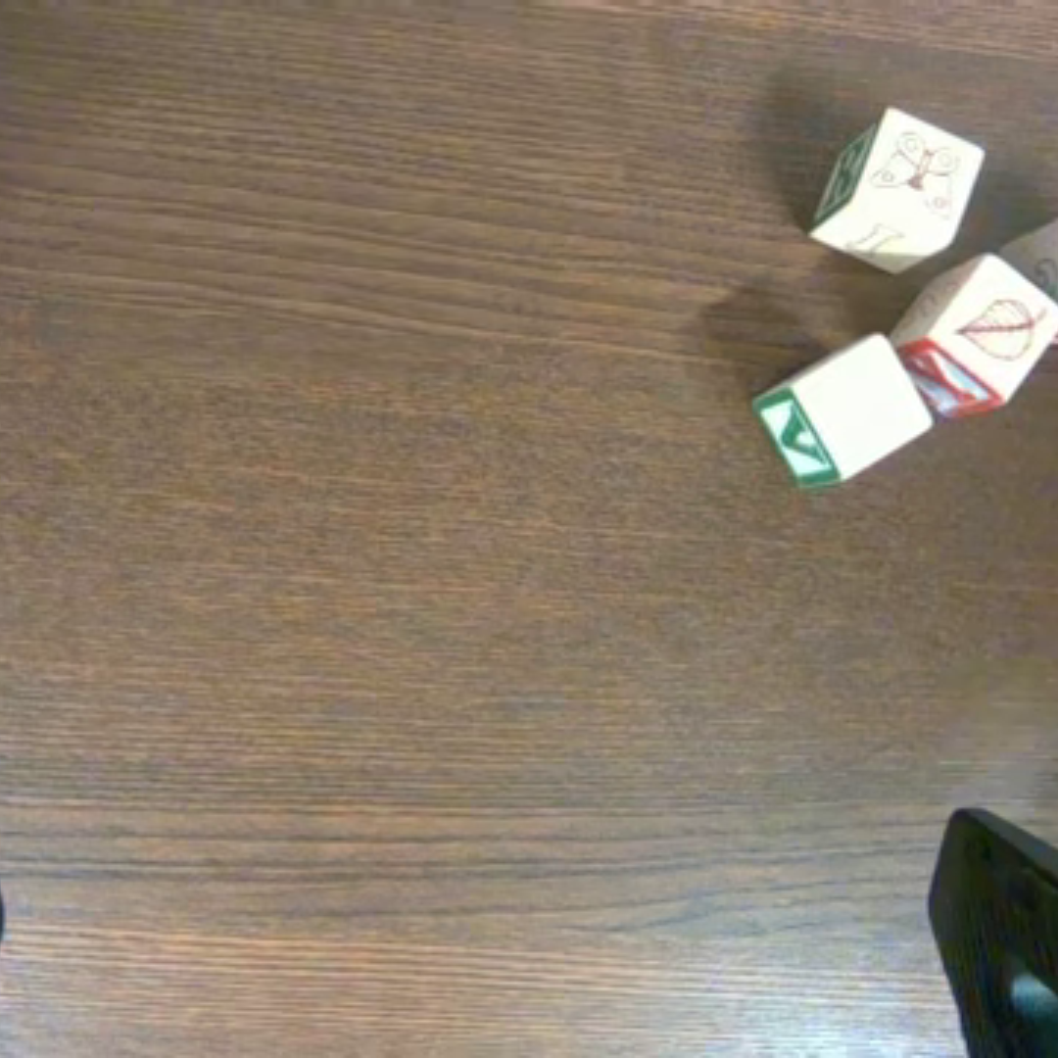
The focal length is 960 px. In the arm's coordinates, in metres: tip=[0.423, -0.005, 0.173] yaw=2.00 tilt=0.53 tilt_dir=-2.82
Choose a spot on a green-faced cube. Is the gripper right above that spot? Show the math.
Green-faced cube: pixel (844, 409)
Where the gripper would land: (428, 690)
Error right in the image ≈ 0.111 m
Error up in the image ≈ 0.078 m
Image right, in the arm's axes = (cos(yaw), sin(yaw)) = (cos(2.00), sin(2.00)) = (-0.416, 0.909)
Image up, in the arm's axes = (-sin(yaw), cos(yaw)) = (-0.909, -0.416)
Move = error right × image right + error up × image up = 0.111 × (-0.416, 0.909) + 0.078 × (-0.909, -0.416) = (-0.117, 0.068) m
New position = tip + move = (0.423, -0.005) + (-0.117, 0.068) = (0.306, 0.063) m
Distance to move = √((-0.117)² + 0.068²) = 0.135 m
Lined up (within 0.02 m)? 0.135 ≥ 0.02, so no
